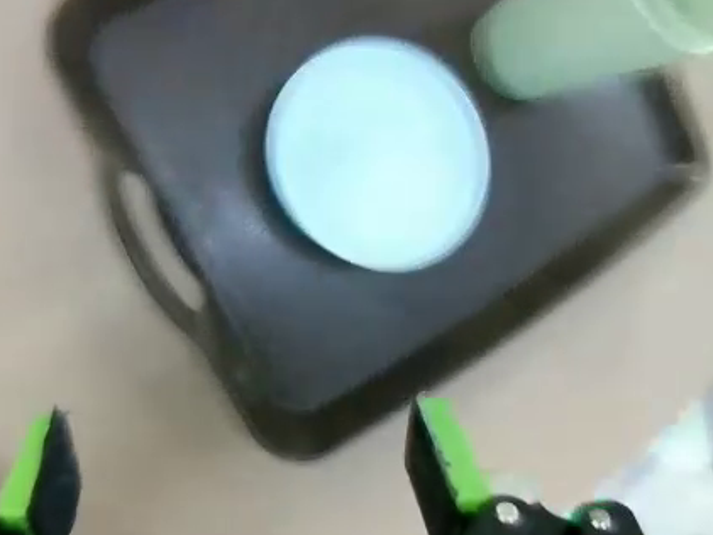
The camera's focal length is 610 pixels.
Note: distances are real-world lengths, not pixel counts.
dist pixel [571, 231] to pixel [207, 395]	26cm
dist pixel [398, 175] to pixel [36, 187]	20cm
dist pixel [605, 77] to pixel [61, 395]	35cm
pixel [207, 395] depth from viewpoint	34cm
